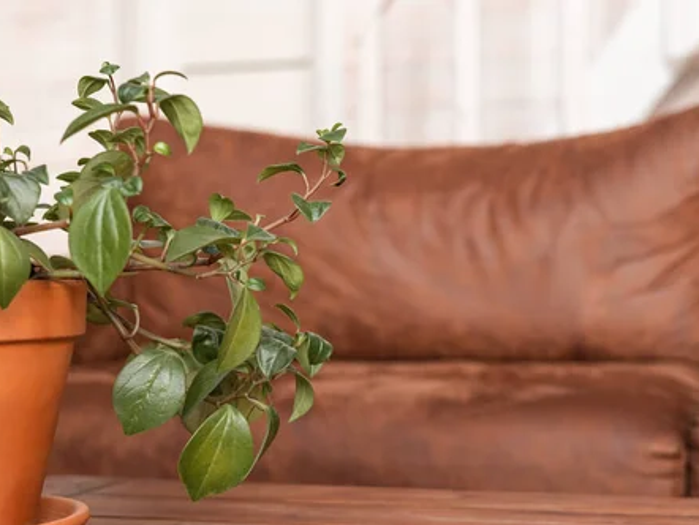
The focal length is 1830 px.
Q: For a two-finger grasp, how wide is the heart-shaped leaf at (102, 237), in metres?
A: 0.038 metres
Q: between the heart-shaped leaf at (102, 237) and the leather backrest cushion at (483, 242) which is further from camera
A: the leather backrest cushion
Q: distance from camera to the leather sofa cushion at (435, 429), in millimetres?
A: 2024 millimetres
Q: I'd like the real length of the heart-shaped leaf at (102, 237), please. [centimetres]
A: 6.1 centimetres
